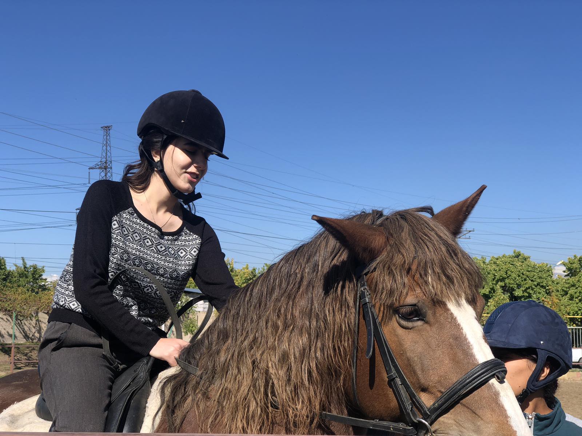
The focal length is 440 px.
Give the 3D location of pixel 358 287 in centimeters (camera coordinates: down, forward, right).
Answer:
(31, 195, 30)

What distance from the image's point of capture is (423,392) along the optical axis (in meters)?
1.79

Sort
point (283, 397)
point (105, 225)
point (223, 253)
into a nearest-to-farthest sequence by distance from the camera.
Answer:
point (283, 397)
point (105, 225)
point (223, 253)

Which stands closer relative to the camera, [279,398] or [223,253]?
[279,398]

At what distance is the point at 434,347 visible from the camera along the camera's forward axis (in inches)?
69.5

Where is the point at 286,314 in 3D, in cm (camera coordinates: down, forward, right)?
(46, 211, -2)

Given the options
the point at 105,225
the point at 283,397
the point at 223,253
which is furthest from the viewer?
the point at 223,253

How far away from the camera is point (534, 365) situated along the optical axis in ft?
8.98

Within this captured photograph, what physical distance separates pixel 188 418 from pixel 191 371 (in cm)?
22

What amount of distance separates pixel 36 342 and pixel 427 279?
88.1 ft

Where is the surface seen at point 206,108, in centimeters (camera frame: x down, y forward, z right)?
(-71, 286, -55)

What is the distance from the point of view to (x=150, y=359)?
96.0 inches

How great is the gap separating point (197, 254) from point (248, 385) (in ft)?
3.45

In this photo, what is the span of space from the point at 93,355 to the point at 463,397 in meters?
1.82

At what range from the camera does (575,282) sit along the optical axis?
883 inches

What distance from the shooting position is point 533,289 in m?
29.7

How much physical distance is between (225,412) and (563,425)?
2.17 m

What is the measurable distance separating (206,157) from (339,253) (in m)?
1.25

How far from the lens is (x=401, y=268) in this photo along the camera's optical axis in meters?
1.87

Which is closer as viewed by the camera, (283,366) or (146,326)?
(283,366)

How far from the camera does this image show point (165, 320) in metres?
2.92

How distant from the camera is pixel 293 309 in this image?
6.89 ft

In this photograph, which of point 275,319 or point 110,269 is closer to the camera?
point 275,319
